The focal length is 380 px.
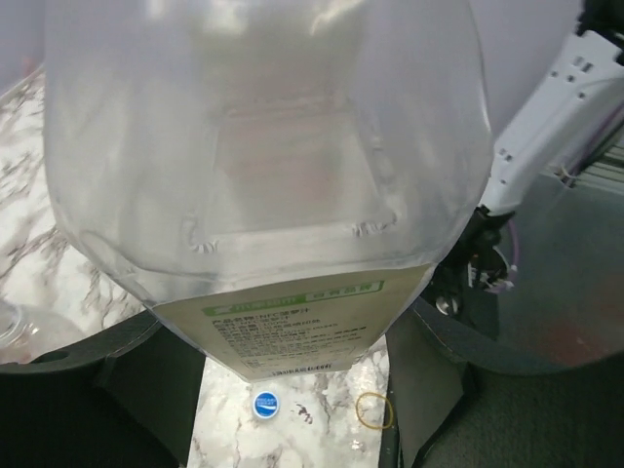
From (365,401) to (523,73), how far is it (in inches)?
22.86

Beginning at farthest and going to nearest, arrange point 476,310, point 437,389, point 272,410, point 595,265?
point 595,265 → point 476,310 → point 272,410 → point 437,389

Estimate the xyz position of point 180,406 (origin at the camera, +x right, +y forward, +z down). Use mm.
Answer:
(-39, 109, 48)

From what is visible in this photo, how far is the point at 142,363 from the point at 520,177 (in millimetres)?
434

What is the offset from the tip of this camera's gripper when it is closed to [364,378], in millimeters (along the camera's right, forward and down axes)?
(67, 317, 152)

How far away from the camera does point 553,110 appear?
1.202ft

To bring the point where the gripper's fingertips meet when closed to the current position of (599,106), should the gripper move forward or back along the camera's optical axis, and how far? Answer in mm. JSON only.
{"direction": "forward", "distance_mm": 202}

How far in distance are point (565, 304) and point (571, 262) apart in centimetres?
9.3

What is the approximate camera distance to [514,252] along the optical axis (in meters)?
0.622

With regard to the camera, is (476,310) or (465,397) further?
(476,310)

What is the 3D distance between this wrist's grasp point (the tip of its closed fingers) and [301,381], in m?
0.340

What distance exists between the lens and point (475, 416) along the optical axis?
0.205ft

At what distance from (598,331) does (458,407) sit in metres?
0.635

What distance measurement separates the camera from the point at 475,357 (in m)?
0.075

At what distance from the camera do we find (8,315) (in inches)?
9.97

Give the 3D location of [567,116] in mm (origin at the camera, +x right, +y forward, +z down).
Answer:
(240, 359, -116)

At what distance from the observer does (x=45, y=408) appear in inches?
2.17

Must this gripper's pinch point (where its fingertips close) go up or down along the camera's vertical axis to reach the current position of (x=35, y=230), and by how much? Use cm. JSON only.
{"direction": "up", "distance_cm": 3.0}

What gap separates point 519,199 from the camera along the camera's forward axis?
17.57 inches

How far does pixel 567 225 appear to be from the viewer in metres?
0.680

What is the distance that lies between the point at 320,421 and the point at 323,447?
26mm

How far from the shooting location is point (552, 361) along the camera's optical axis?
514mm

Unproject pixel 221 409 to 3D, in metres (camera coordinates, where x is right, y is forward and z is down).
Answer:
(-0.104, 0.422, 0.189)

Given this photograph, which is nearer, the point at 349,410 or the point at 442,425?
the point at 442,425

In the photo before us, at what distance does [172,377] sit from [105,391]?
0.033 meters

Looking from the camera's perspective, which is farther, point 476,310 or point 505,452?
point 476,310

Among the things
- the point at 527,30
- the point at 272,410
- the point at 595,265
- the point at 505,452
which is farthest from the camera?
the point at 595,265
